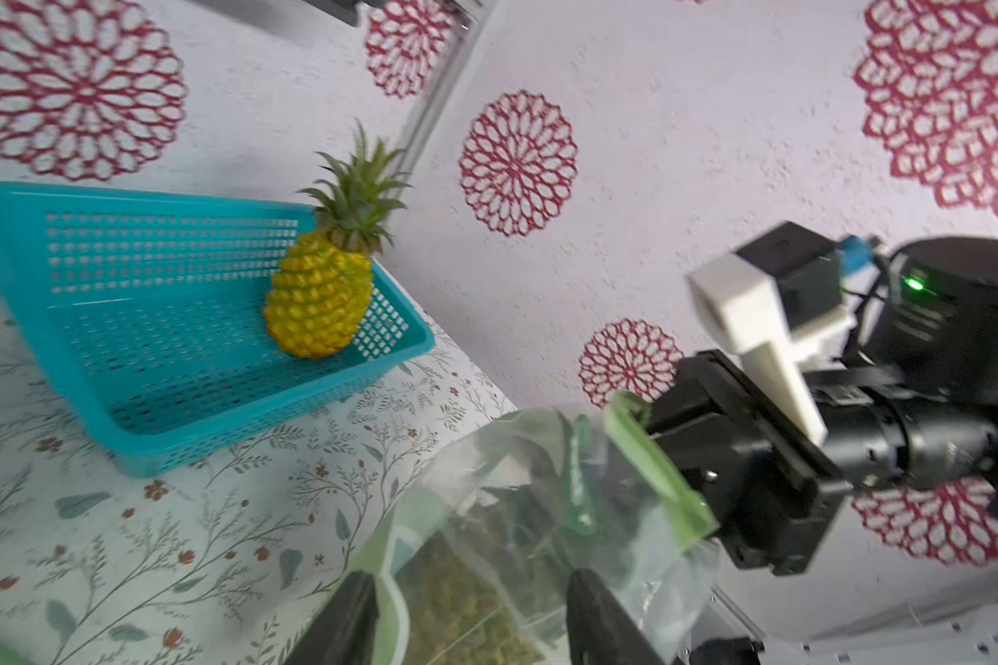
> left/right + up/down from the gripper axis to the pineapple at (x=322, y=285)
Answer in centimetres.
Left 18 centimetres, down 6 centimetres
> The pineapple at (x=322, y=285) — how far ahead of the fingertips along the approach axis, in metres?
0.39 metres
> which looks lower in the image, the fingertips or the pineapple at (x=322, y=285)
The fingertips
